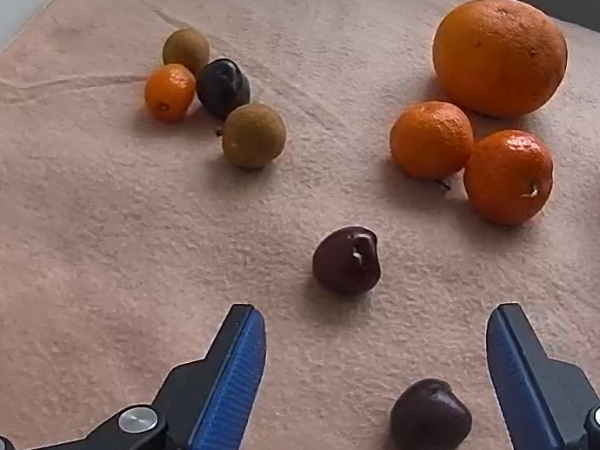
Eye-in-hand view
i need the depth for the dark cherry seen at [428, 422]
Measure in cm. 14.4
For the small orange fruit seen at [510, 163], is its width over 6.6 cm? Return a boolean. false
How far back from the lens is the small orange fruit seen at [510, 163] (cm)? 21.5
